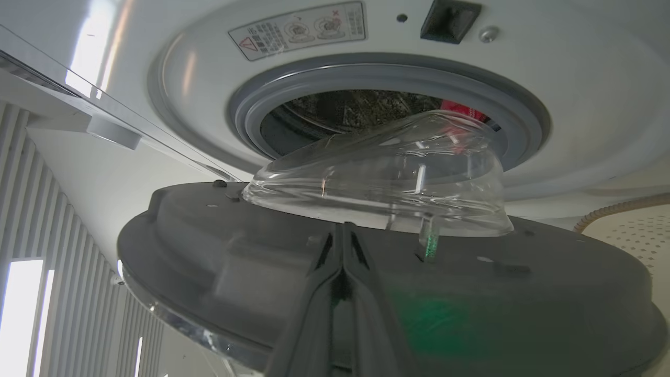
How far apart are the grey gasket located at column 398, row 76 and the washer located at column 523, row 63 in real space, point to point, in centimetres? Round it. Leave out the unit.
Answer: 6
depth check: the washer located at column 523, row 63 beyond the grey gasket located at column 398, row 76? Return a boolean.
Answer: false
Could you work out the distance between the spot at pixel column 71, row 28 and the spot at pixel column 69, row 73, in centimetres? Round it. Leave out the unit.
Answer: 7
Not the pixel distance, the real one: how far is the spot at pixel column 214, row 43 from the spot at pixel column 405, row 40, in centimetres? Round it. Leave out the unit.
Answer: 11
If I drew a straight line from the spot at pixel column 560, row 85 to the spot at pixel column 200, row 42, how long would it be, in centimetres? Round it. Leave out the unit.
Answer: 20
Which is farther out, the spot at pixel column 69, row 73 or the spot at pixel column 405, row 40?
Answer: spot at pixel column 69, row 73
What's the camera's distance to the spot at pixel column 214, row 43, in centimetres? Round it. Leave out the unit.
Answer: 15
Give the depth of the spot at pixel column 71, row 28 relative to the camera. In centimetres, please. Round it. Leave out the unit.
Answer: 12
